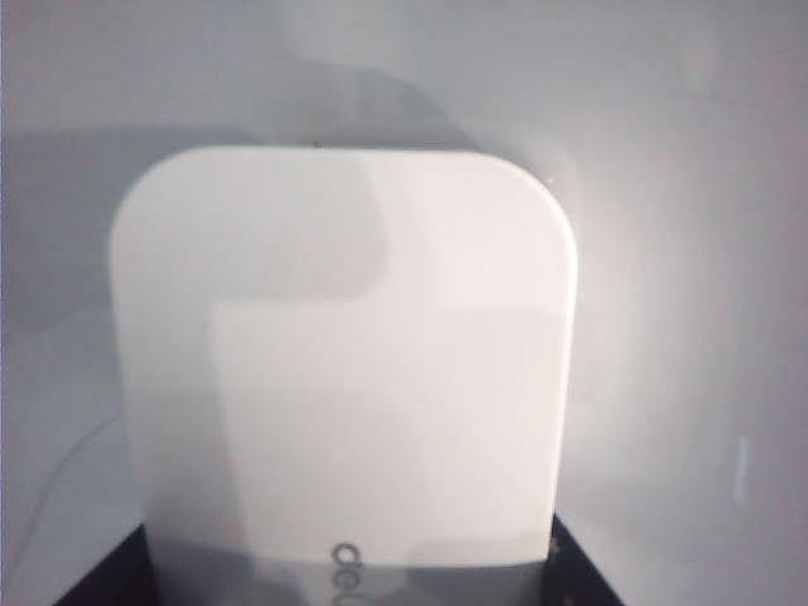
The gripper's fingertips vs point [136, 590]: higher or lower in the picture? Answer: higher
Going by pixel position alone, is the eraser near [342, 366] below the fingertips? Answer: no
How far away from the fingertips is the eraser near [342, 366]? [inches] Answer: 1.3 in
